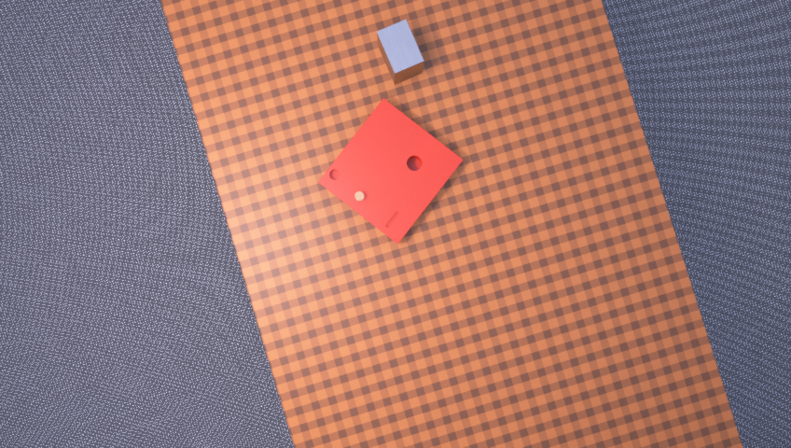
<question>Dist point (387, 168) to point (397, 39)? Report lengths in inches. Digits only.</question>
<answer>8.5</answer>
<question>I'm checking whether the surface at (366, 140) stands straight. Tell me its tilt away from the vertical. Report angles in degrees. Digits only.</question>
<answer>90</answer>
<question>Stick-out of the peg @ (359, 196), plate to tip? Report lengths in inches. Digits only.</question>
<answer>0.3</answer>
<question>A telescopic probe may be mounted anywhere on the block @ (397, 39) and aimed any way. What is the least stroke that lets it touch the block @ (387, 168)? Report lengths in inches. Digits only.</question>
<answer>1.5</answer>
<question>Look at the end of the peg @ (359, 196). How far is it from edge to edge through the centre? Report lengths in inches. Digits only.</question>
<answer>0.6</answer>
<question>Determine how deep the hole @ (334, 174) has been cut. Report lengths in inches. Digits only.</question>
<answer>0.3</answer>
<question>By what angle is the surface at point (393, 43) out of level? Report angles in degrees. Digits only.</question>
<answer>0</answer>
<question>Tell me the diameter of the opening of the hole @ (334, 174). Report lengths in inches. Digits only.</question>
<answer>0.7</answer>
